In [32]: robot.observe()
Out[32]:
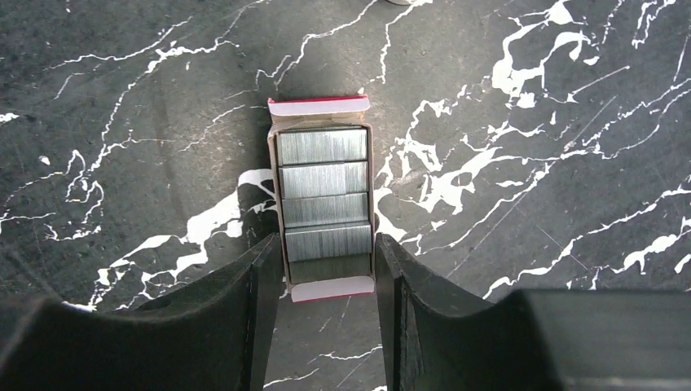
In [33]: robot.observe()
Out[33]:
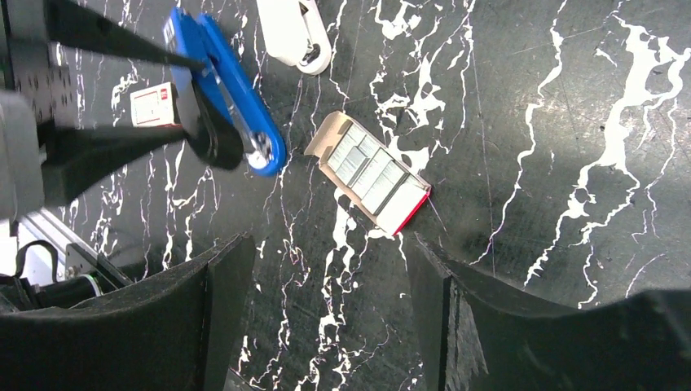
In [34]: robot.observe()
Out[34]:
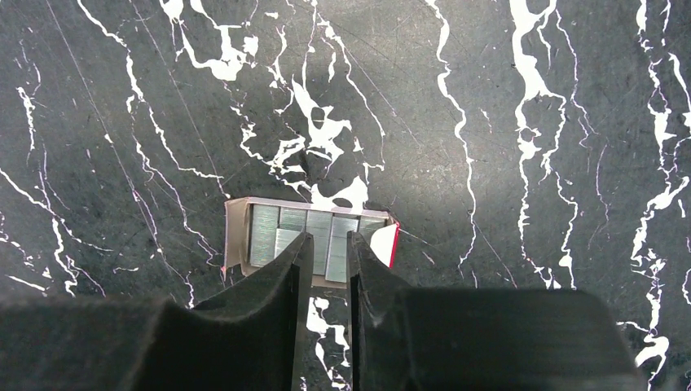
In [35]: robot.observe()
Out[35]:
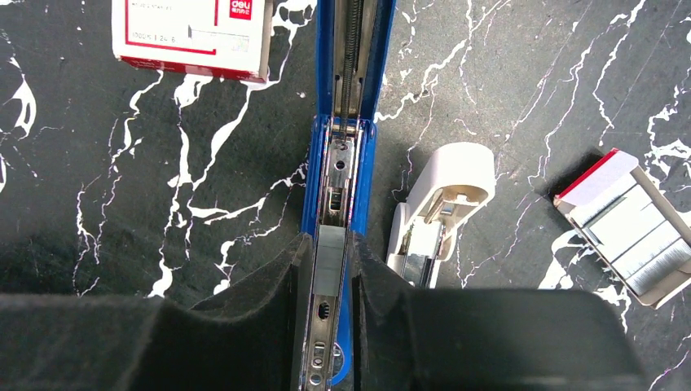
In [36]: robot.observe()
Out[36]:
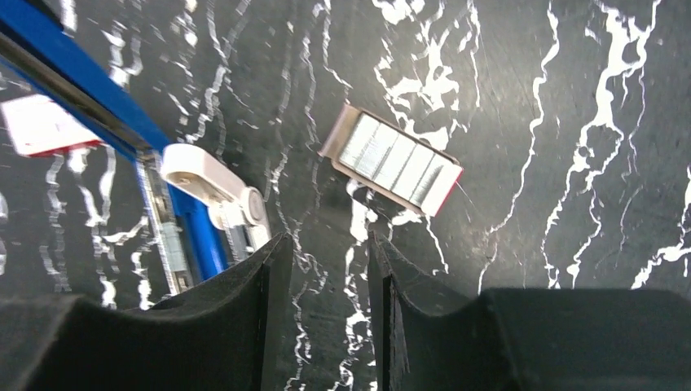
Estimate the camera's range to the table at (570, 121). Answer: approximately 20.9 cm
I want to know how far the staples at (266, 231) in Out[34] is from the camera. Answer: approximately 17.1 cm
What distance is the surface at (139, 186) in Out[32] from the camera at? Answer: approximately 13.9 cm
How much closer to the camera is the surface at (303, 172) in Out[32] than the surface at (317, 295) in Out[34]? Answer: 5.7 cm
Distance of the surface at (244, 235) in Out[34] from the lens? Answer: approximately 17.3 cm
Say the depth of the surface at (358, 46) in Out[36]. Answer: approximately 21.9 cm
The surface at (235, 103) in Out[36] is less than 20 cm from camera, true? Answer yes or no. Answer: no
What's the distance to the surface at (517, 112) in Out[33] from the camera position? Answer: approximately 18.4 cm
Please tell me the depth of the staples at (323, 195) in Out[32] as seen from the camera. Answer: approximately 13.9 cm
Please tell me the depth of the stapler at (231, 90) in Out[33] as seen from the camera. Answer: approximately 26.8 cm
